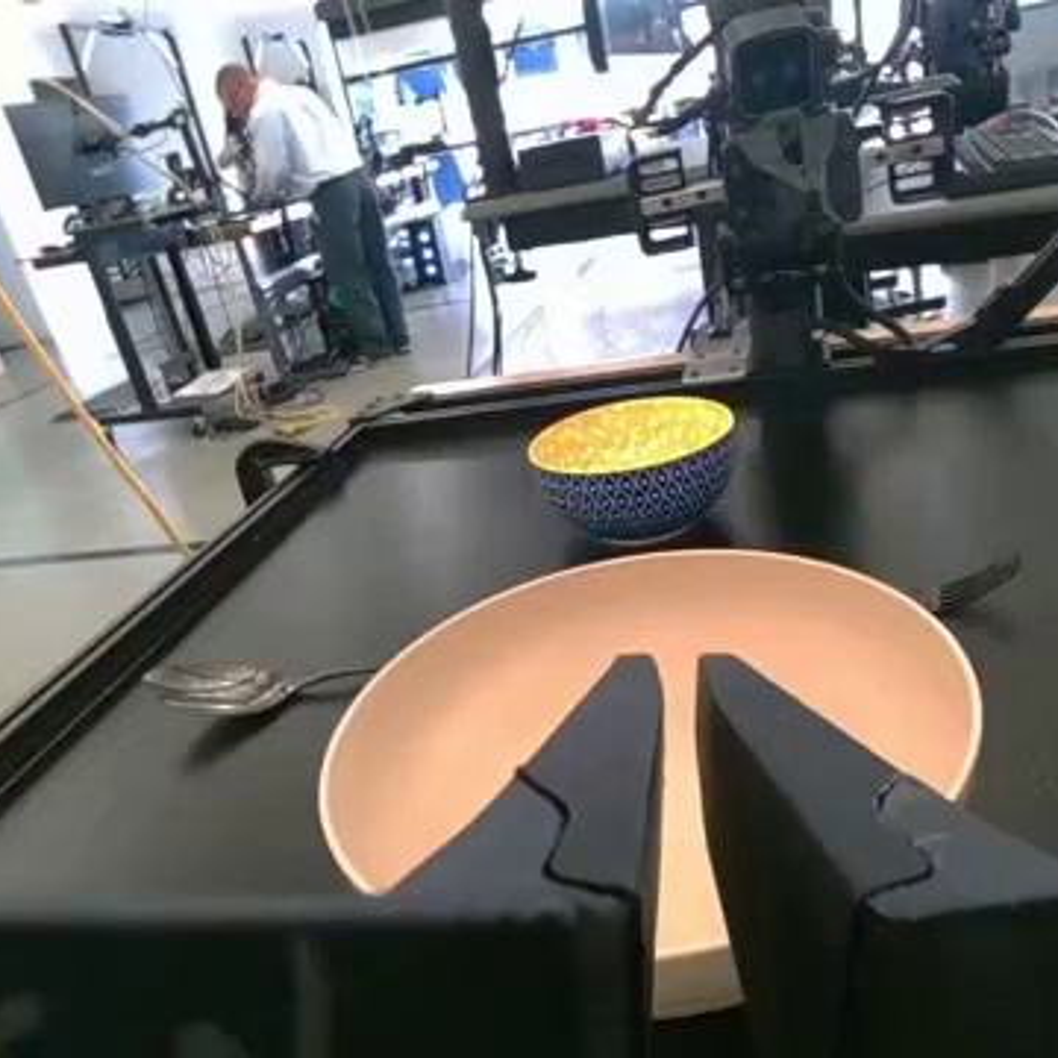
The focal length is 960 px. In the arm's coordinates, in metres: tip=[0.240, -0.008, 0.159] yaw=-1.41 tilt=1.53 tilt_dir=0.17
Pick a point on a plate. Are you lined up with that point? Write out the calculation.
Plate: at (459, 706)
Going straight down, the gripper lands: below the picture
Offset right in the picture ≈ -0.087 m
Offset up in the picture ≈ 0.224 m
Picture right, in the arm's axes = (cos(yaw), sin(yaw)) = (cos(-1.41), sin(-1.41)) = (0.160, -0.987)
Picture up, in the arm's axes = (-sin(yaw), cos(yaw)) = (0.987, 0.160)
Move = offset right × picture right + offset up × picture up = -0.087 × (0.160, -0.987) + 0.224 × (0.987, 0.160) = (0.207, 0.122) m
New position = tip + move = (0.240, -0.008) + (0.207, 0.122) = (0.447, 0.114) m
Length of the move = √(0.207² + 0.122²) = 0.240 m
Lined up (within 0.02 m)? 0.240 ≥ 0.02, so no
